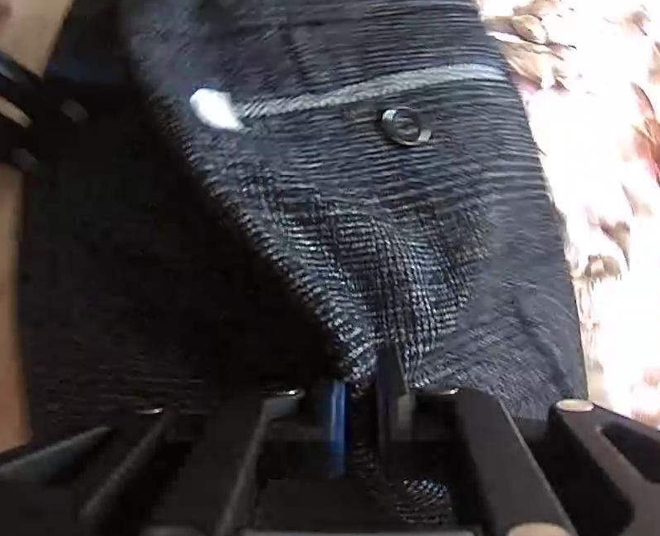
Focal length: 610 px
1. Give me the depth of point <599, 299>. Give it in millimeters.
roughly 279 mm
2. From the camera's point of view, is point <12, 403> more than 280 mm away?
no
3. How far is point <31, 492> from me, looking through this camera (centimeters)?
roughly 6.5 cm
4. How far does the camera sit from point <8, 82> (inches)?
roughly 7.5 in
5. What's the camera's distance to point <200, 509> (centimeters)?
roughly 6.5 cm
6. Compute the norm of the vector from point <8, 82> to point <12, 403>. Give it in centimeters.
roughly 12.4 cm
